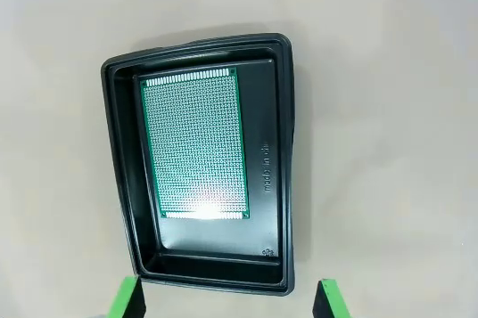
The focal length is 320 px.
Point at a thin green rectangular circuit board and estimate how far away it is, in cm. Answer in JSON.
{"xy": [192, 108], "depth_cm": 24.1}
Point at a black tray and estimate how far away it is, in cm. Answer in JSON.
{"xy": [243, 255], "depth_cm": 27.3}
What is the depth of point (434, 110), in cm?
19.5
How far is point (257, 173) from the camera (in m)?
0.25
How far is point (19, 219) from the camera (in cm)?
34.1
